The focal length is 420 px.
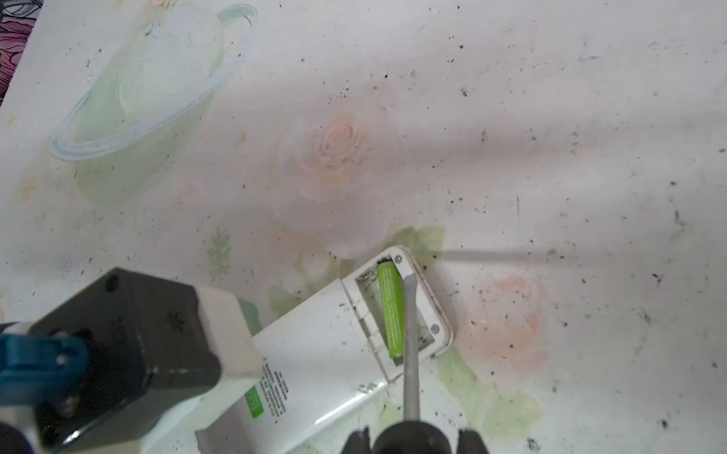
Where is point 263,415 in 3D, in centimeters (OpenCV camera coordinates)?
(-4.7, 8.6, 21.6)

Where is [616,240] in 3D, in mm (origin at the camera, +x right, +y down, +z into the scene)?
(114, 6, 176)

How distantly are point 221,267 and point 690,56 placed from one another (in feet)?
0.969

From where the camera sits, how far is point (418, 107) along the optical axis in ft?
0.828

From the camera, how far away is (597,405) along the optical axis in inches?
6.46

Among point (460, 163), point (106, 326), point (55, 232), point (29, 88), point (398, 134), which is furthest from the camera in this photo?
point (29, 88)

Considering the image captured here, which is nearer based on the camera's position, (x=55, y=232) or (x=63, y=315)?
(x=63, y=315)

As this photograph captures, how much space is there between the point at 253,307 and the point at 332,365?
0.286ft

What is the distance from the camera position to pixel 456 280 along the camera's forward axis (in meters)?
0.210

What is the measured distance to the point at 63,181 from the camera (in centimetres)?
45.0

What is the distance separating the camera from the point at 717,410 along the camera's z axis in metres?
0.143

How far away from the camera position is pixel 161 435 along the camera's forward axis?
116mm

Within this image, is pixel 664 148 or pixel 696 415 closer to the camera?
pixel 696 415

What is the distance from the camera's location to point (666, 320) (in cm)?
15.8

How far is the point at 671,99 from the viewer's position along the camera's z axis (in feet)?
0.584

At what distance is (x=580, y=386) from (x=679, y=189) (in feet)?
0.300
